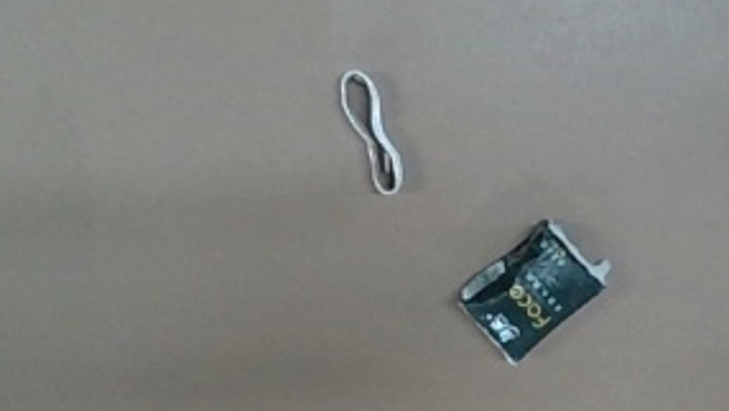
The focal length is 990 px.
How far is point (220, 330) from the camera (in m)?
0.63
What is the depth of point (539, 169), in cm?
60.5
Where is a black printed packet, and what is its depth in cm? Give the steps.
Pixel: (526, 292)
Edges: (482, 330), (577, 250)
Apparent size = sqrt((577 - 482)^2 + (330 - 250)^2) = 124 px
Physical size: about 7.7 cm
Depth = focal length * physical size / apparent size = 990 * 7.7 / 124 = 61.5 cm
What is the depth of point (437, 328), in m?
0.63
